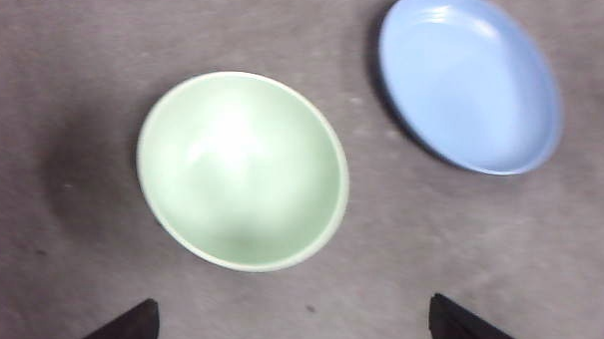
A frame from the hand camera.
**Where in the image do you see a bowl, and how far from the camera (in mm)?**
column 241, row 169, 349 millimeters

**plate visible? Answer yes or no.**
Yes.

